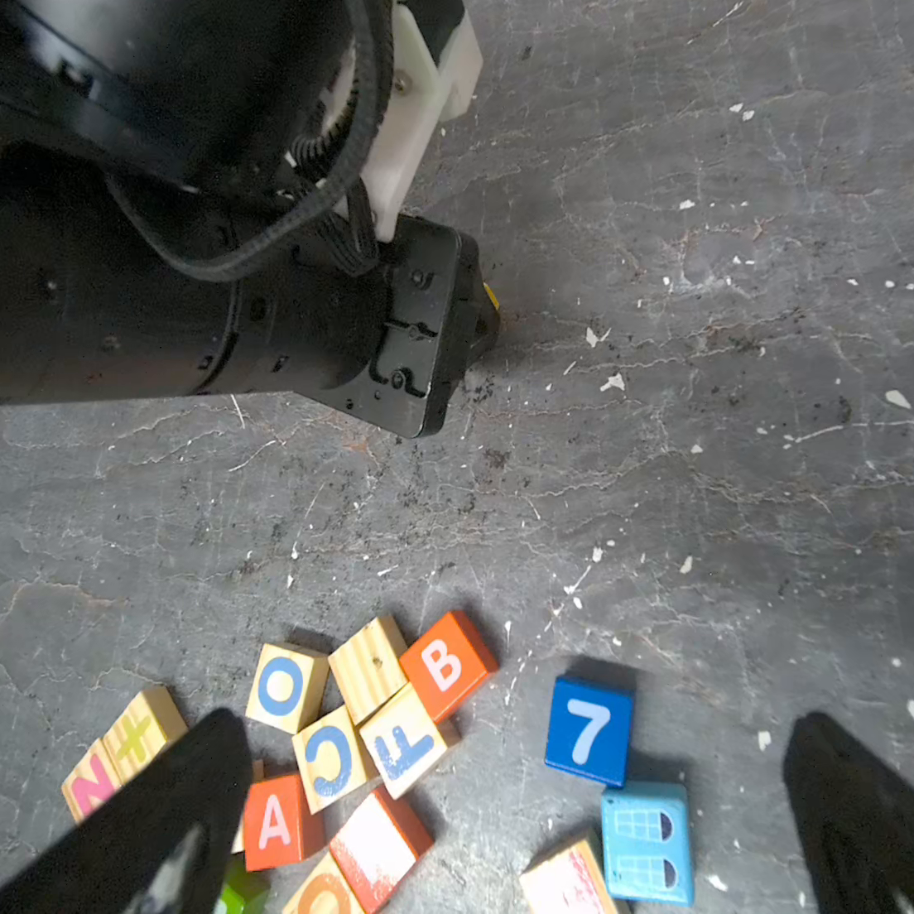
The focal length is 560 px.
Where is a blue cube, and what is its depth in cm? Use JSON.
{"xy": [646, 812], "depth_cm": 19.0}
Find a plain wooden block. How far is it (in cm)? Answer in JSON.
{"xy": [364, 663], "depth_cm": 24.1}
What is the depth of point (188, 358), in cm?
12.8
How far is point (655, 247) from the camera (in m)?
0.27
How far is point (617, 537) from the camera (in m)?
0.24
